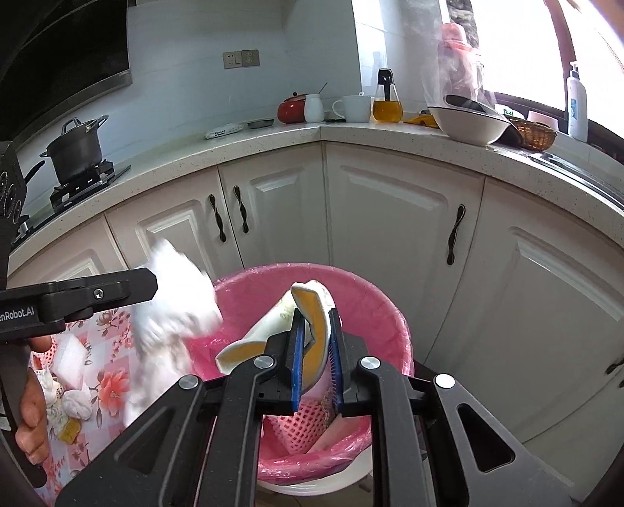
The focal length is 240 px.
In the real scene, the surface at x=471, y=302 and the surface at x=119, y=255 are separated by 792 mm, point to point.
In the real scene, the surface at x=240, y=168 and the surface at x=247, y=217 are separated by 131 mm, point to point.
In the real scene, the surface at x=434, y=132 and the surface at x=468, y=96 are separated by 326 mm, point to point.
The nearer to the camera, of the surface at x=247, y=217 and the surface at x=471, y=302, is the surface at x=471, y=302.
Seen from the camera, the surface at x=119, y=255 lies at a depth of 437 mm.
From where the picture was taken, the surface at x=350, y=354 is about 88 mm away.
